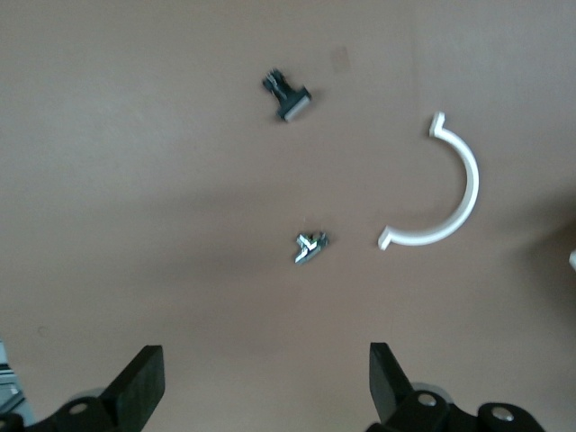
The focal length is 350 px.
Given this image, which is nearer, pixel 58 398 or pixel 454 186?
pixel 454 186

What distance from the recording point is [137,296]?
0.587 m

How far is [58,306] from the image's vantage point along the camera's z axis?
611mm

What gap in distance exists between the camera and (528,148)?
45.8 cm

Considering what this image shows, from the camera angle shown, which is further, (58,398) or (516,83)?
(58,398)

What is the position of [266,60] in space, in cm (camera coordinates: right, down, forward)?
(-3.2, -21.3, 46.6)

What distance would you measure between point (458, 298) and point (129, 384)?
1.687 ft

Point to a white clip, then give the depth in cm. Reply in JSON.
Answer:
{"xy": [472, 184], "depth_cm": 46.3}

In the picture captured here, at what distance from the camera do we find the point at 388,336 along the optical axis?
555 millimetres

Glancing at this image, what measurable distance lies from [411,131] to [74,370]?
2.351 feet

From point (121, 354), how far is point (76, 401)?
1.972 feet

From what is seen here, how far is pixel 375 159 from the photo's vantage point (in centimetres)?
48.4

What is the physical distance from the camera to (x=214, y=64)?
0.474 meters

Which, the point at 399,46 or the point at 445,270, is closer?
the point at 399,46

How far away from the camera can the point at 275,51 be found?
46.1 centimetres

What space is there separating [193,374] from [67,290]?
0.264m

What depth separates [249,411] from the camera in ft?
2.054

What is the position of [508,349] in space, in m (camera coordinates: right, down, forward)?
(0.338, 0.202, 0.538)
